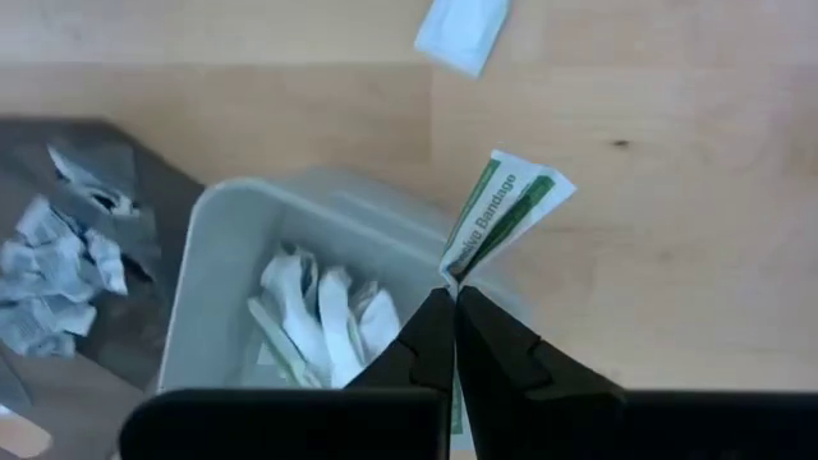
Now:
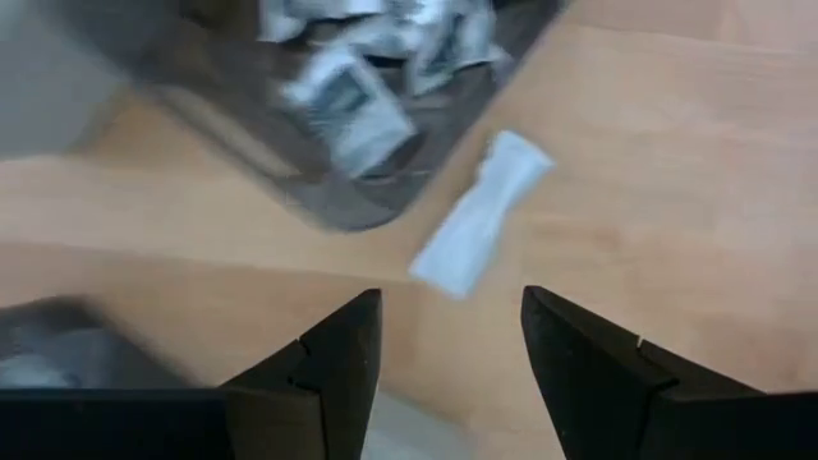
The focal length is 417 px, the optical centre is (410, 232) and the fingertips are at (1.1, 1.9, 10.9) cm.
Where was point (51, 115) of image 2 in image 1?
out of view
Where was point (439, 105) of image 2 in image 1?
out of view
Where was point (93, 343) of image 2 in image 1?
[122, 156]
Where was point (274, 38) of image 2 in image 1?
out of view
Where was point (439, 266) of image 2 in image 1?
[448, 34]
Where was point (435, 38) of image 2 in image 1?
out of view
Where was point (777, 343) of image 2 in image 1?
out of view
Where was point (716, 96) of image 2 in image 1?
out of view
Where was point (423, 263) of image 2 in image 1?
[430, 33]
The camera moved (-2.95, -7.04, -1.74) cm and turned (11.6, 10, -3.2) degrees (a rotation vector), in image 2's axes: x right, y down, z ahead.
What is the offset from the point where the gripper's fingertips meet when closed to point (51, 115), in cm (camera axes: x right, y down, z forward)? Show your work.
Match in image 1: out of view, so can't triangulate
Depth ~ 18.9 cm
Right of the camera ~ -16.5 cm
Down from the camera ~ -5.4 cm
Offset = (right, down, depth) - fingertips = (-16.5, -5.4, 18.9) - (1.1, 1.9, 10.9) = (-17.6, -7.3, 8.0) cm
Would closing now pinch that exact spot? no
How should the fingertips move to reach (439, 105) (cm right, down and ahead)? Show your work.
Match in image 1: out of view, so can't triangulate
Depth ~ 21.2 cm
Right of the camera = (x - centre x) * depth / focal length = (439 - 410) * 21.2 / 417 = 1.5 cm
Down from the camera = (y - centre y) * depth / focal length = (105 - 232) * 21.2 / 417 = -6.5 cm
Offset = (right, down, depth) - fingertips = (1.5, -6.5, 21.2) - (1.1, 1.9, 10.9) = (0.4, -8.4, 10.3) cm
Would closing now pinch that exact spot? no
